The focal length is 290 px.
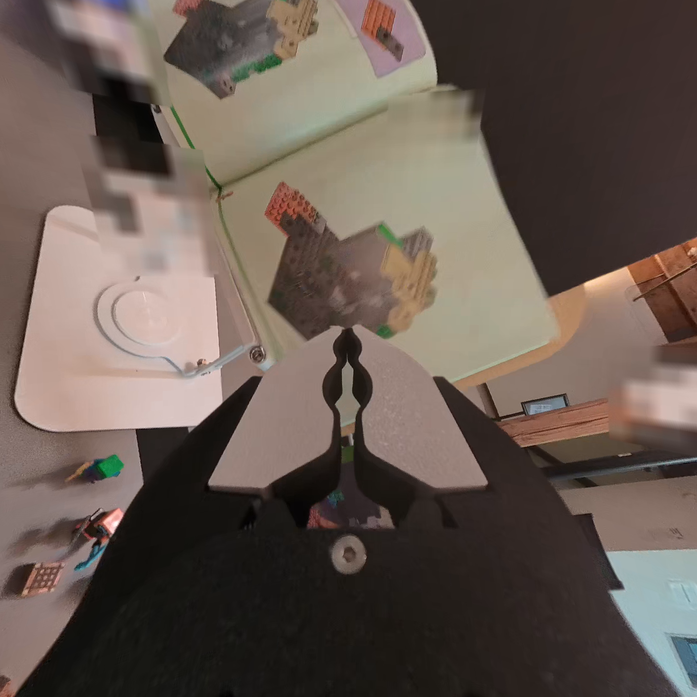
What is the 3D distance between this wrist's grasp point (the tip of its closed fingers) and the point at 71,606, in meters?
0.275

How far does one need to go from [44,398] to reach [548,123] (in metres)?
0.416

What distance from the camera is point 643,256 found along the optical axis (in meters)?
0.194

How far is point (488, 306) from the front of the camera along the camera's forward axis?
194mm

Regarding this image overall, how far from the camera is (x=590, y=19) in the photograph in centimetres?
19.5

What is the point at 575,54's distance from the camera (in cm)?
19.6

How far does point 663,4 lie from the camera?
0.629ft

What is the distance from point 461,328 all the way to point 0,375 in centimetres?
33.4

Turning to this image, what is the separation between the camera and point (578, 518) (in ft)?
6.182

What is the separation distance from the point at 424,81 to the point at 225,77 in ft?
0.447

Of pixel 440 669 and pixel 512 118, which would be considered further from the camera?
pixel 512 118

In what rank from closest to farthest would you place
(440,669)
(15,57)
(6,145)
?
(440,669) → (6,145) → (15,57)

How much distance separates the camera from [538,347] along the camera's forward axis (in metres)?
0.196

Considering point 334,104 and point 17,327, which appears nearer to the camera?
point 334,104

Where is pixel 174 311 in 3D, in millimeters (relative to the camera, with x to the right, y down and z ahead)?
(-199, -42, 334)

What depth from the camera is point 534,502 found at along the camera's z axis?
0.199ft

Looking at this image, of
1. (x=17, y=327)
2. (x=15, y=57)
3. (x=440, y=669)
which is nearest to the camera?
(x=440, y=669)

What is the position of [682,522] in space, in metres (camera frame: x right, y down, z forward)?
(3.775, 1.970, 3.303)

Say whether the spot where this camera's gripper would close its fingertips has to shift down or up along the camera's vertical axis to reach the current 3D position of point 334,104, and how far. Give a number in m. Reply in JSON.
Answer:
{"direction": "up", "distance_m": 0.156}

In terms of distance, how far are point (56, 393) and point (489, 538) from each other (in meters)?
0.315

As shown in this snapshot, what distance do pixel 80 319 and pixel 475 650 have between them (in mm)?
350

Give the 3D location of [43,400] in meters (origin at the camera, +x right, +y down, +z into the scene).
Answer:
(-0.236, 0.040, 0.226)

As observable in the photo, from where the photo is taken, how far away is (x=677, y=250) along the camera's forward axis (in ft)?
14.284

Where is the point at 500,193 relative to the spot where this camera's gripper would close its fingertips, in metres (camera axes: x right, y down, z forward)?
(0.101, -0.094, 0.050)

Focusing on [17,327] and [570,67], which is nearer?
[570,67]

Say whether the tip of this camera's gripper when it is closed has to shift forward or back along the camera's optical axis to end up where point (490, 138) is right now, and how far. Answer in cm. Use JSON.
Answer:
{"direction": "forward", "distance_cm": 5.2}

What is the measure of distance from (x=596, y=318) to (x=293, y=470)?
6.485 meters
